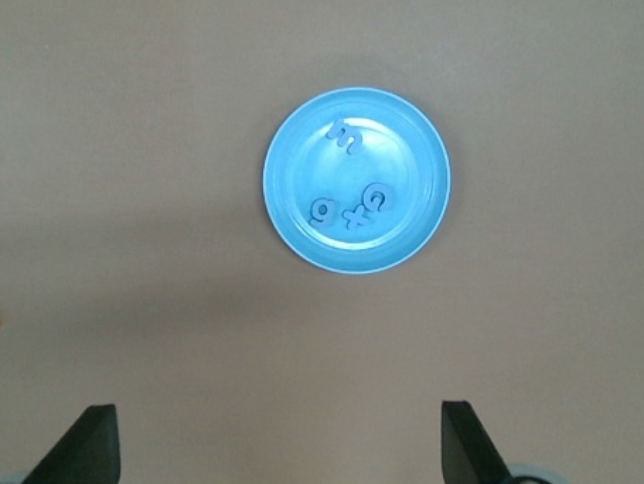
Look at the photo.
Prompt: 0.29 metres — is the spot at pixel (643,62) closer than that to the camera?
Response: nope

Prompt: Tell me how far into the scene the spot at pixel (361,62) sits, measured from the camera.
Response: around 0.573 metres

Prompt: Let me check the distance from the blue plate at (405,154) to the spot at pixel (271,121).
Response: around 0.150 metres

